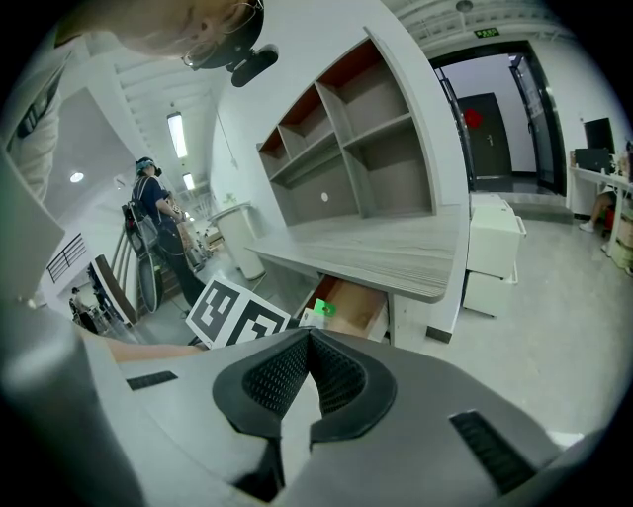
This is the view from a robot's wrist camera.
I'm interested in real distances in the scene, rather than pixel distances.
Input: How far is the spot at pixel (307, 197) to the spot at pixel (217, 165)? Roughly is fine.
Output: Approx. 230 centimeters.
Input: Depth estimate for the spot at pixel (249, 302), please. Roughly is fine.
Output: Approx. 13 centimeters.
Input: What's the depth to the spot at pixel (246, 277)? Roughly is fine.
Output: Approx. 153 centimeters.
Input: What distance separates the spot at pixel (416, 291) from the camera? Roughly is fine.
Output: Approx. 15 centimeters.
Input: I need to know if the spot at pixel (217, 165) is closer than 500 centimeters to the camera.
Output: Yes.
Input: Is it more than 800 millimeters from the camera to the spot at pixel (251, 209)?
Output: Yes.
